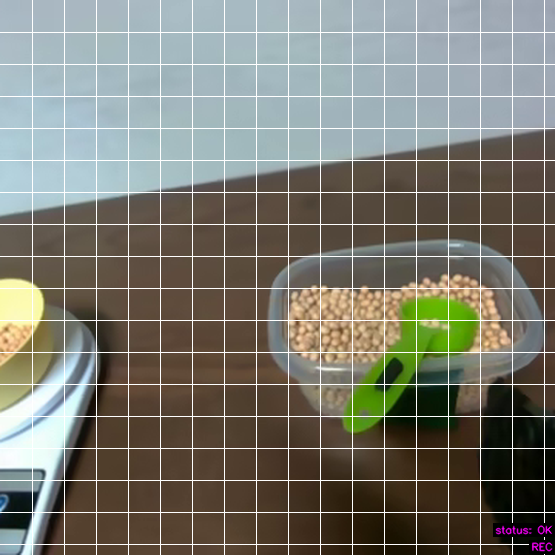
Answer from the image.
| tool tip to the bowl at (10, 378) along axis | 8.5 inches |
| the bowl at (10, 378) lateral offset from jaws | 5.7 inches left |
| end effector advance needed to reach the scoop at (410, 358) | 6.3 inches |
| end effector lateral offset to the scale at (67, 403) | 4.5 inches left |
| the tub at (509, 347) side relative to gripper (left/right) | Right |
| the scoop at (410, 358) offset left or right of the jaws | 4.3 inches right |
